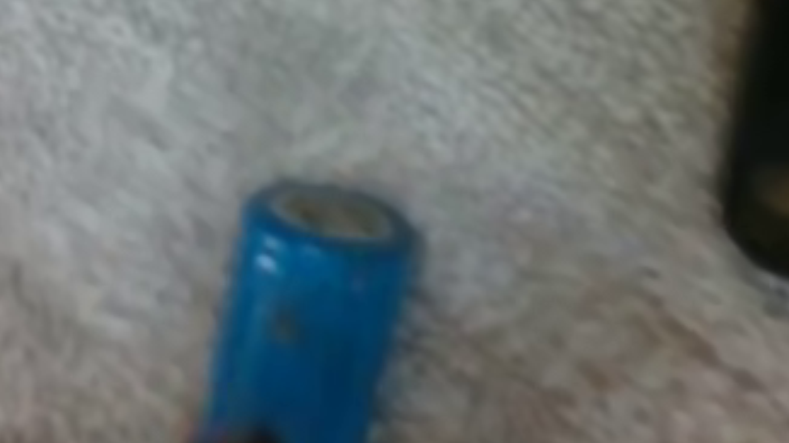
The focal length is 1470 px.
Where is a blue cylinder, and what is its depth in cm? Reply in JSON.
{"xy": [325, 252], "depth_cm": 14.5}
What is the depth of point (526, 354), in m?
0.161
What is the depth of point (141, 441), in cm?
17.0
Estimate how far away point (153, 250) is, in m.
0.165
